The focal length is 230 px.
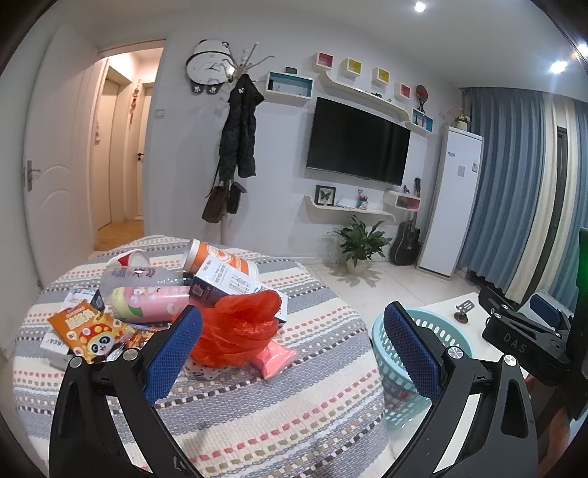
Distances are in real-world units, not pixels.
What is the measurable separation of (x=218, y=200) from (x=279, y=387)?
139.7cm

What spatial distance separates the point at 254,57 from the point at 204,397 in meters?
2.08

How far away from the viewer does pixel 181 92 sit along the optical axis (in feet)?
4.37

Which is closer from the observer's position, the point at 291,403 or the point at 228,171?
the point at 291,403

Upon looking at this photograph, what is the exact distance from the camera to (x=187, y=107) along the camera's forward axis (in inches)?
55.30

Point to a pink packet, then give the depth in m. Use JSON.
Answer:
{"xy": [273, 356], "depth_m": 0.241}

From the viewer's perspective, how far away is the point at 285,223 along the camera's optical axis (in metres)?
2.01

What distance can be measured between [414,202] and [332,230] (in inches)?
40.13

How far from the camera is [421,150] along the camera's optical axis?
7.168 feet

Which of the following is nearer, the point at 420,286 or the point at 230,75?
the point at 230,75

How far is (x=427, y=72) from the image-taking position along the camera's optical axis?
180.0cm

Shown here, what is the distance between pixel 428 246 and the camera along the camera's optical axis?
2320 millimetres

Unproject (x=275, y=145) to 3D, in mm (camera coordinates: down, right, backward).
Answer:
(-803, -150, -1729)

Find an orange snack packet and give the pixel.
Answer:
[88,331]

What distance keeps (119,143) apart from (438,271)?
453.1 centimetres

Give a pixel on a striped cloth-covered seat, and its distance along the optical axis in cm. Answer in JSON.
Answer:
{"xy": [257, 404], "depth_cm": 19.4}

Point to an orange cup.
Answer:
(220, 254)

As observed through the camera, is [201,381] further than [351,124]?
No

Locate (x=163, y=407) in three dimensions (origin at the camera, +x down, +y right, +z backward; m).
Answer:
(0.168, -0.133, -0.157)

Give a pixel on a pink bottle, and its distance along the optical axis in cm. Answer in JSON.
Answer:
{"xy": [154, 305], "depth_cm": 24.4}

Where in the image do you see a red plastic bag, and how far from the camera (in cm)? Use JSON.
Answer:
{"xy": [239, 327], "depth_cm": 19.4}

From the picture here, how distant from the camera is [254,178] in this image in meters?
1.78

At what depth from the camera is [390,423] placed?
0.39 m
